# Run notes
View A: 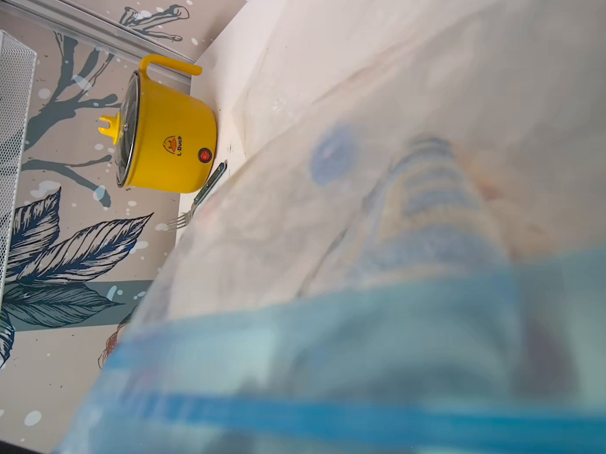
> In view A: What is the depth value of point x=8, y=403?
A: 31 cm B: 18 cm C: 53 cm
C
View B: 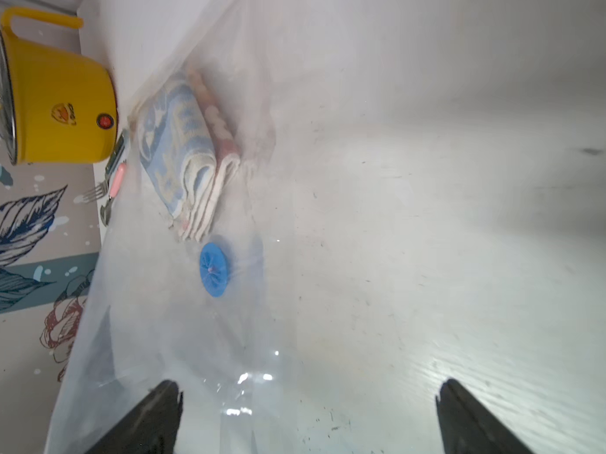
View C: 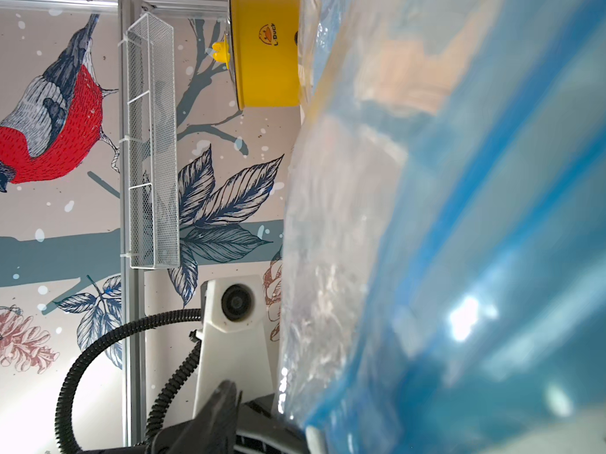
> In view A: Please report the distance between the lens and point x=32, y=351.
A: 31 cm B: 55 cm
B
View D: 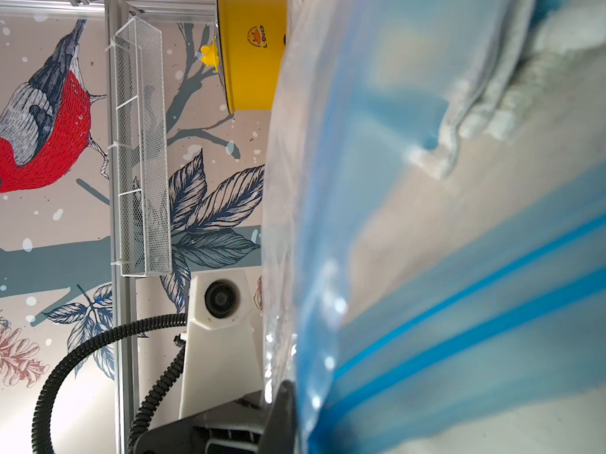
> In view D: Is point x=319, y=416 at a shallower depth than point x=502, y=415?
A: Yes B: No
A
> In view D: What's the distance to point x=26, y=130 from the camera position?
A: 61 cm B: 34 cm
A
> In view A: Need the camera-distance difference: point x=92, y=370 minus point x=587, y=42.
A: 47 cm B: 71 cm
A
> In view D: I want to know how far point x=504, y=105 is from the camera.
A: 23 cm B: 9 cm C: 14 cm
B
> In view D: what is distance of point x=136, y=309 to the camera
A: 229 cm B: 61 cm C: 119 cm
B
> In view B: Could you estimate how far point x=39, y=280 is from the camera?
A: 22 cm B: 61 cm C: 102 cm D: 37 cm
B
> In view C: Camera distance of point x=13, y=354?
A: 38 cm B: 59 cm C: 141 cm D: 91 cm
B
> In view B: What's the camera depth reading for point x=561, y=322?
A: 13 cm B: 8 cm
A
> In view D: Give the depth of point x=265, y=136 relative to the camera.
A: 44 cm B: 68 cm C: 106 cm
B
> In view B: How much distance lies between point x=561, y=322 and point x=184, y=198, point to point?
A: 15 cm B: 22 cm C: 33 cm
C
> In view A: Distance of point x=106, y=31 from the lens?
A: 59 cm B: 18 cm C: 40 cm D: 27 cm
A
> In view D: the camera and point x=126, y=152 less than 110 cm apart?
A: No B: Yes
B
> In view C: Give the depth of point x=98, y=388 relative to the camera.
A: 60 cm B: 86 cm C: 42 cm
A
